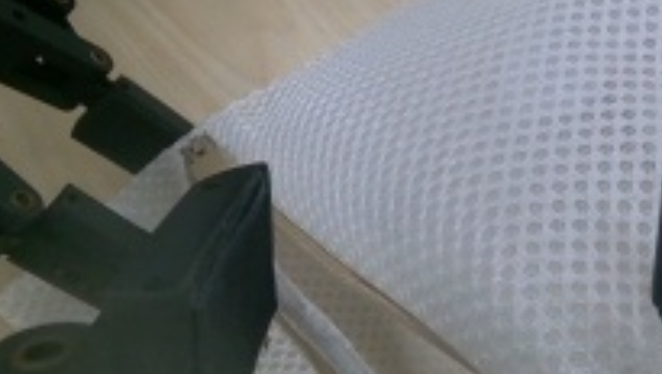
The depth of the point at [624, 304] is 11.1 centimeters.
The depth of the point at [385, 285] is 15.6 centimeters.
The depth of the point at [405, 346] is 19.9 centimeters.
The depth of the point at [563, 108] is 14.9 centimeters.
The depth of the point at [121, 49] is 29.3 centimeters.
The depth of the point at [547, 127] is 14.8 centimeters.
